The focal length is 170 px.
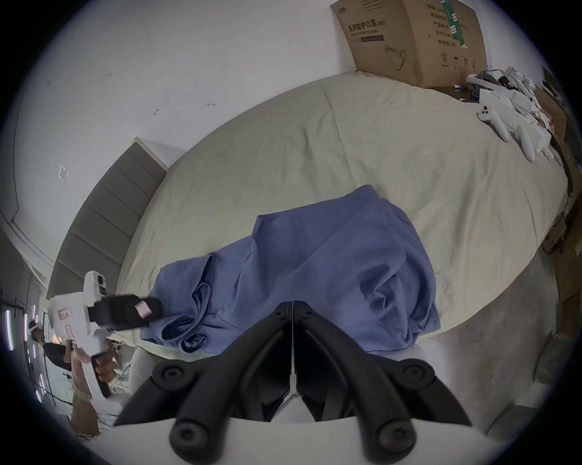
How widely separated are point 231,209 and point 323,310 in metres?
0.27

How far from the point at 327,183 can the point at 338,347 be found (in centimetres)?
24.7

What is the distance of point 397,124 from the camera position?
28.2 centimetres

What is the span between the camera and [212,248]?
30.0 cm

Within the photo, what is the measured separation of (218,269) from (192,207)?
26.7 cm

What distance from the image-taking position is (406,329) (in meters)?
0.12

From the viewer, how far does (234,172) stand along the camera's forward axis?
42.3cm

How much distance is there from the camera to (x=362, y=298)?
145mm

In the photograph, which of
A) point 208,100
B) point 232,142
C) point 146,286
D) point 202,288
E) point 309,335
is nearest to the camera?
point 309,335

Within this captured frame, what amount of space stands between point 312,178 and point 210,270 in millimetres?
233

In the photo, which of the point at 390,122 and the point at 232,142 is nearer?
the point at 390,122

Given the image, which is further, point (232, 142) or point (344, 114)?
point (232, 142)

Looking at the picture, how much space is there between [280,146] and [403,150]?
281 millimetres

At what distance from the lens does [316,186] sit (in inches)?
10.76

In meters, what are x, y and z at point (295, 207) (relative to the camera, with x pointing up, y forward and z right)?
(0.040, 0.268, 0.006)

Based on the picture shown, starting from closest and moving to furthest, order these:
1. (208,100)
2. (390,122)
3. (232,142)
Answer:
(390,122), (232,142), (208,100)

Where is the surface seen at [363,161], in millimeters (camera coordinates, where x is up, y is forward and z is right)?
(121, 261, 123)

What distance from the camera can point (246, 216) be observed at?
0.31 m

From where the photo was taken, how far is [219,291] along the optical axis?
0.24 meters

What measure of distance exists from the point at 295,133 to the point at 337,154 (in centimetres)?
17.5

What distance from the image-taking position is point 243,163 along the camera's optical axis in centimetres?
43.0

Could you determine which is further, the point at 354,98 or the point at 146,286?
the point at 354,98

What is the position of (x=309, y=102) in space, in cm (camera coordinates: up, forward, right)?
(49.1, 52.5, 6.8)
